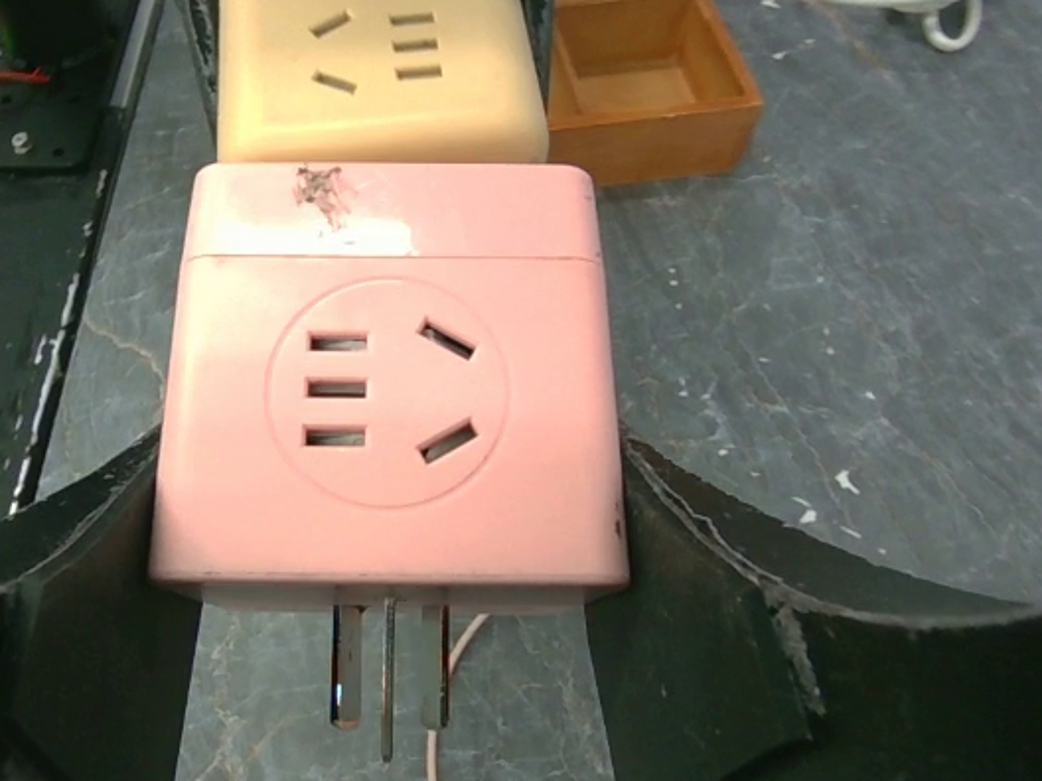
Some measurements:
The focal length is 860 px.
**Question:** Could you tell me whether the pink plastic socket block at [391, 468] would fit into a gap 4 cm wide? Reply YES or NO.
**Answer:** NO.

